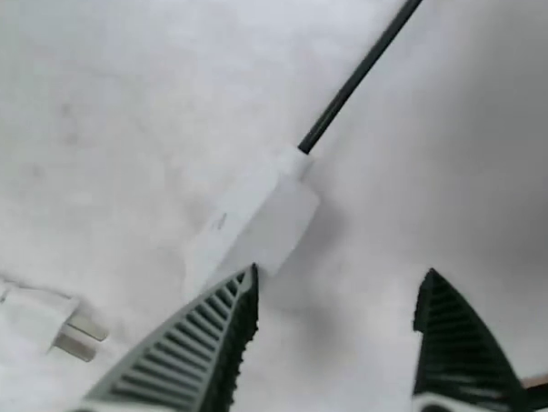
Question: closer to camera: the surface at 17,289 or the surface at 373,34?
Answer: The surface at 373,34

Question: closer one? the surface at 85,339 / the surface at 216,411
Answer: The surface at 216,411

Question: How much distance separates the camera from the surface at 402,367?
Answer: About 6.5 inches

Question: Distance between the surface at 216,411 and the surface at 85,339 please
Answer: About 4.4 inches

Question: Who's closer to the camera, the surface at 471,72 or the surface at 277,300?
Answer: The surface at 471,72

